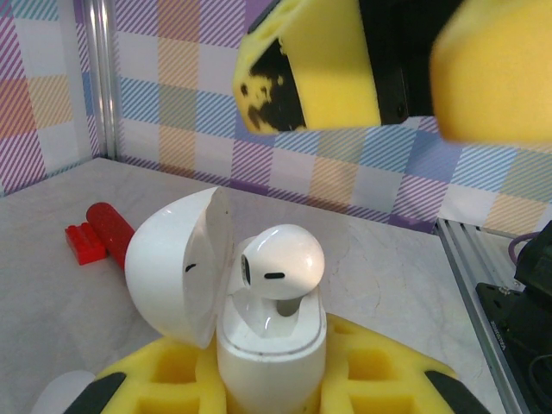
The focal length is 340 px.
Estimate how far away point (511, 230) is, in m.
0.654
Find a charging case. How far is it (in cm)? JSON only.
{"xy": [183, 269], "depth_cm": 5.3}
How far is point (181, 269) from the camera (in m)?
0.052
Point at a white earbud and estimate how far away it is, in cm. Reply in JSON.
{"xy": [282, 260], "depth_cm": 6.2}
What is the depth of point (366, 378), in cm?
6.7
